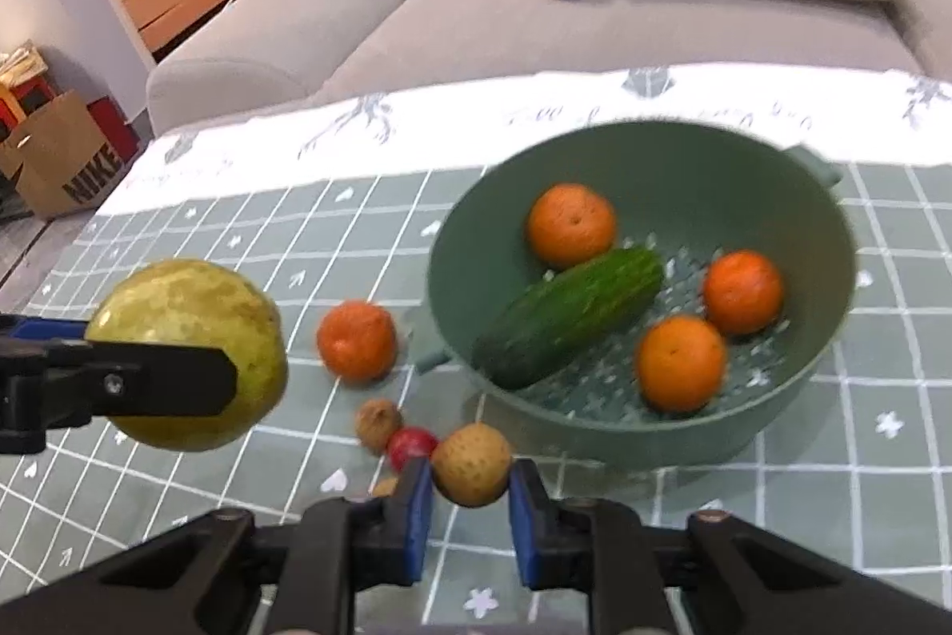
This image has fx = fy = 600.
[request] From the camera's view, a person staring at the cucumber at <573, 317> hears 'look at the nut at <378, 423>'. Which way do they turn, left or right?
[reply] left
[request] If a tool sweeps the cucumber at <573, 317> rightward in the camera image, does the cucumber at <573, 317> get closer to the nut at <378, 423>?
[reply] no
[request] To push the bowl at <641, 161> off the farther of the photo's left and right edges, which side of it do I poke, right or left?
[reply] right
